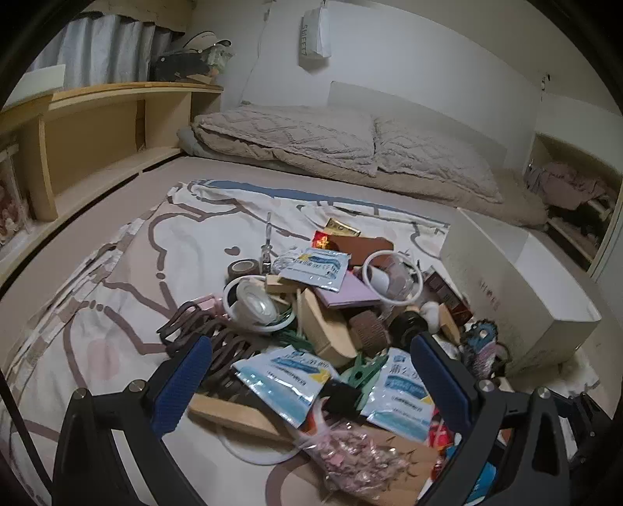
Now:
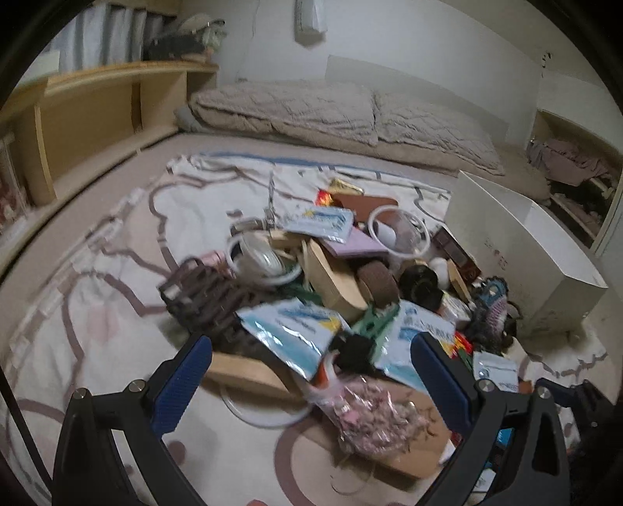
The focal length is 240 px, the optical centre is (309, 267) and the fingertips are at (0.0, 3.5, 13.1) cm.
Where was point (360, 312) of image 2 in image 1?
[349, 360]
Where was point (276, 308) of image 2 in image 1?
[270, 357]
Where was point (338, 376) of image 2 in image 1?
[327, 422]
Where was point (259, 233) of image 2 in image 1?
[255, 277]
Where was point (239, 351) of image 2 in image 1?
[234, 399]
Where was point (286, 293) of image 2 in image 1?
[279, 339]
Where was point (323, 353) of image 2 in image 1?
[312, 402]
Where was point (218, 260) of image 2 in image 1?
[215, 304]
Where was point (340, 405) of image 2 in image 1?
[326, 449]
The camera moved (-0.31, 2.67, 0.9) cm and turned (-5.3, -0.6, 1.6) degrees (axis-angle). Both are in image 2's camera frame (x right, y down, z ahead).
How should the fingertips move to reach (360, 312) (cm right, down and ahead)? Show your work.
Match in image 1: (349, 360)
Lens distortion: too large to triangulate
Depth: about 21.1 cm
Right of the camera = (x - centre x) * depth / focal length = (360 - 309) * 21.1 / 240 = 4.5 cm
Down from the camera = (y - centre y) * depth / focal length = (312 - 267) * 21.1 / 240 = 4.0 cm
From the fingertips = (right, down, depth) - fingertips = (4.5, 4.0, 21.1) - (0.0, 3.5, 13.1) = (4.5, 0.5, 8.0) cm
Would the fingertips close on that exact spot? no
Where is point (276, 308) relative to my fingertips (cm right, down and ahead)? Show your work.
Match in image 1: (270, 357)
Lens distortion: too large to triangulate
Depth: about 17.6 cm
Right of the camera = (x - centre x) * depth / focal length = (276 - 309) * 17.6 / 240 = -2.4 cm
Down from the camera = (y - centre y) * depth / focal length = (308 - 267) * 17.6 / 240 = 3.0 cm
From the fingertips = (right, down, depth) - fingertips = (-2.4, 3.0, 17.6) - (0.0, 3.5, 13.1) = (-2.4, -0.5, 4.5) cm
Would the fingertips close on that exact spot? no
